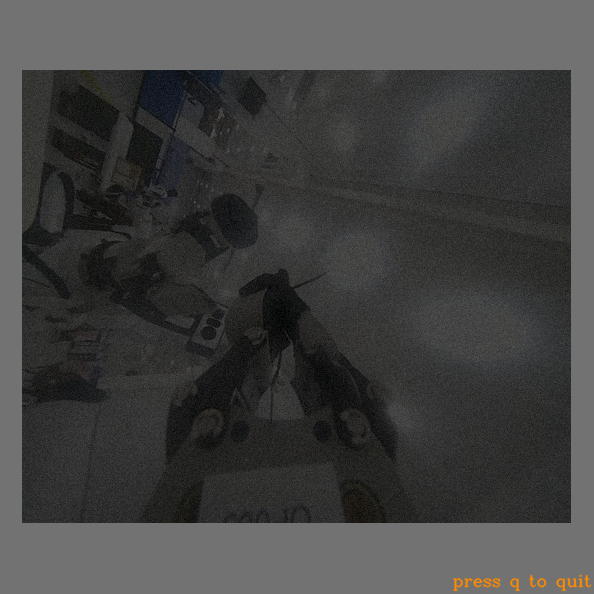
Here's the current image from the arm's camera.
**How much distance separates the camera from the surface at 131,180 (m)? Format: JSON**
{"value_m": 1.77}

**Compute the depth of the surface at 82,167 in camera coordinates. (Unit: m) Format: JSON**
{"value_m": 2.57}

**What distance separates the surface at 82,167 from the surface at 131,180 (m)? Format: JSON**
{"value_m": 1.67}

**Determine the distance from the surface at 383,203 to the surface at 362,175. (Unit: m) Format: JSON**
{"value_m": 0.82}

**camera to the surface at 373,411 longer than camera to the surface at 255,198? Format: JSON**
{"value": false}

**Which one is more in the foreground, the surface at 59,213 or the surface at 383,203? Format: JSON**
{"value": "surface at 59,213"}

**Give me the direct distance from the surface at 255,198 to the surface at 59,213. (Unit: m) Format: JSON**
{"value_m": 5.28}

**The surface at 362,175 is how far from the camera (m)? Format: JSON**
{"value_m": 3.50}

